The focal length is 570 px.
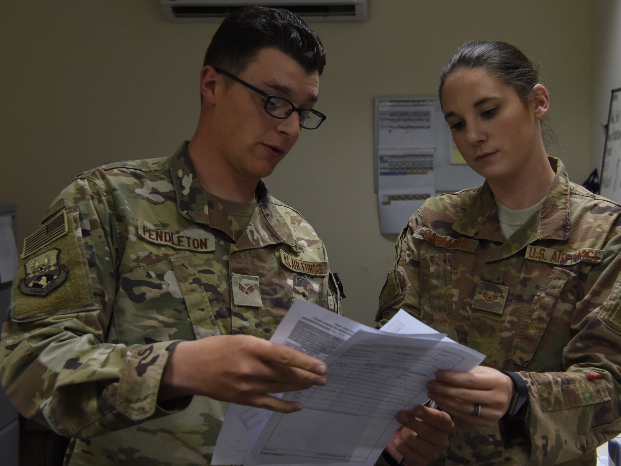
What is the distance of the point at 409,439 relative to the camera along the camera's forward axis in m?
1.21

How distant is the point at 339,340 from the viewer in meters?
0.77

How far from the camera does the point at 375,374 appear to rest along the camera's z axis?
0.88 metres

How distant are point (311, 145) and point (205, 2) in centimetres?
90

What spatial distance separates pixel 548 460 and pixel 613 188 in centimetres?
176

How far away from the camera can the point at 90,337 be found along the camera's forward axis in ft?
3.09

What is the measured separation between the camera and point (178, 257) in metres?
1.17

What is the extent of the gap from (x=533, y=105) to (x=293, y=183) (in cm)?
189

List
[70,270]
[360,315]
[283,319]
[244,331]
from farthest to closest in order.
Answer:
[360,315], [244,331], [70,270], [283,319]

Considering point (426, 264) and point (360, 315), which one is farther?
point (360, 315)

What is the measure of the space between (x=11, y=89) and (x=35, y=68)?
0.17m

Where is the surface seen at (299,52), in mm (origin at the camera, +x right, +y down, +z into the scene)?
(-24, -396, 1242)

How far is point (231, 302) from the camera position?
3.92 ft

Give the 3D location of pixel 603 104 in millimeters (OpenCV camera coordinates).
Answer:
(1440, -634, 2763)

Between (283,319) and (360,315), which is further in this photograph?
(360,315)

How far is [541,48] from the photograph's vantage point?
296 cm

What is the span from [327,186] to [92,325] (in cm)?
219

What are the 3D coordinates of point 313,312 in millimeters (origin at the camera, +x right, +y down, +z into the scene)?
(4, 104, 737)

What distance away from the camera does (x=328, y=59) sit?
3.06 meters

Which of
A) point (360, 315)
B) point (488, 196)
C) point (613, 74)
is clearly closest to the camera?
point (488, 196)

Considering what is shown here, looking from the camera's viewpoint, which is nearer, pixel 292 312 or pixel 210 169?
pixel 292 312

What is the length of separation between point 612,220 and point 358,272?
196 cm

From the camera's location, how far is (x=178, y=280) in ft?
3.78
